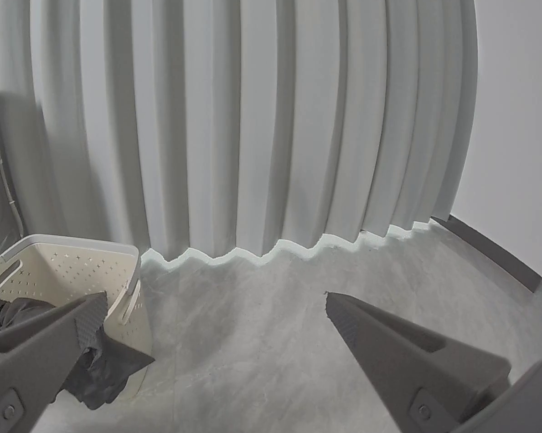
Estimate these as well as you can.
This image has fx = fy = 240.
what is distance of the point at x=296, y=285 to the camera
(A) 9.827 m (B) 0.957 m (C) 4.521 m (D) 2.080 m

B

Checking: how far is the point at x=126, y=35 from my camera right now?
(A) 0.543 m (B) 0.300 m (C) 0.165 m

A

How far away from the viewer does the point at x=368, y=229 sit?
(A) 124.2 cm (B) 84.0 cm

A

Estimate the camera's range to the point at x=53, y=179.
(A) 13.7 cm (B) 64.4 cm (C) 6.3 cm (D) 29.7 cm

B

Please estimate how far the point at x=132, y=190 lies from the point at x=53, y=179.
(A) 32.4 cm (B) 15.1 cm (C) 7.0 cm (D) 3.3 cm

A

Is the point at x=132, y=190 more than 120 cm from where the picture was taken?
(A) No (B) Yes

A

